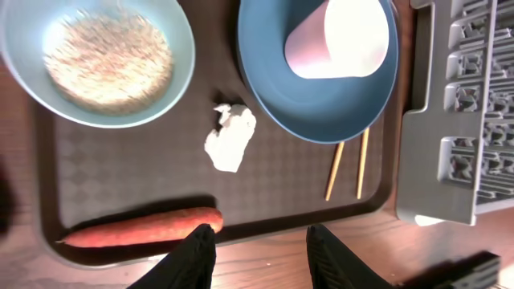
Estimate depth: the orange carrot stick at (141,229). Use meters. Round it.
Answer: 0.23
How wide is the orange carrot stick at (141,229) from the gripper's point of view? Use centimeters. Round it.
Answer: 2
